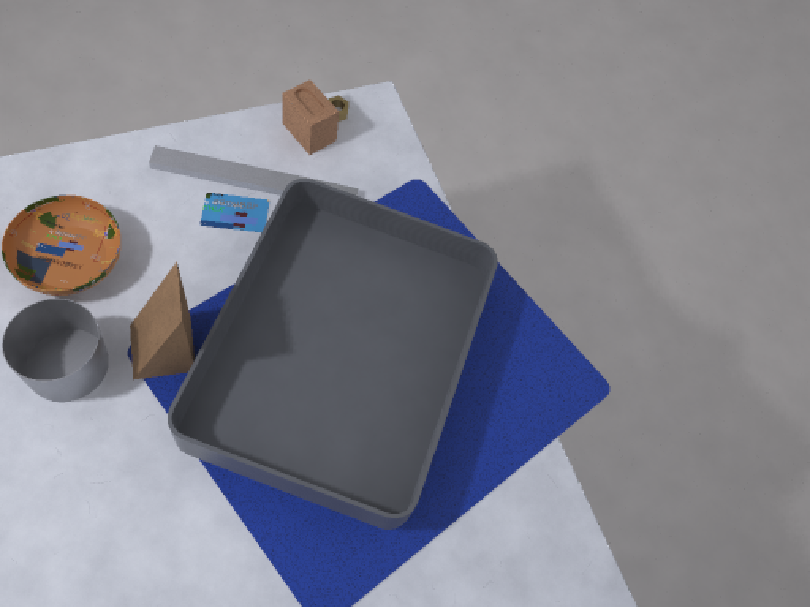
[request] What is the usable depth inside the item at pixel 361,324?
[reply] Approximately 5.5 cm
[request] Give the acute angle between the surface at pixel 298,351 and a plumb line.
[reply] Approximately 90 deg
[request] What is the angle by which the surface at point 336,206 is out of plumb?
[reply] Approximately 1 deg
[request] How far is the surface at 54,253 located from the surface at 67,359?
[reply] Approximately 14.6 cm
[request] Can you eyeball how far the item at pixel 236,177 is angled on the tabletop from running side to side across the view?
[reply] Approximately 9 deg
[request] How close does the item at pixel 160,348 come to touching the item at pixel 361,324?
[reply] Approximately 0.9 cm
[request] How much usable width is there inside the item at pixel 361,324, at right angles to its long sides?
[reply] Approximately 28.3 cm
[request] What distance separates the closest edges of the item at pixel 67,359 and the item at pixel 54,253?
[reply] Approximately 2.7 cm
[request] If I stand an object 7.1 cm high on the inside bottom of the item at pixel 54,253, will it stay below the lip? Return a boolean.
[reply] False
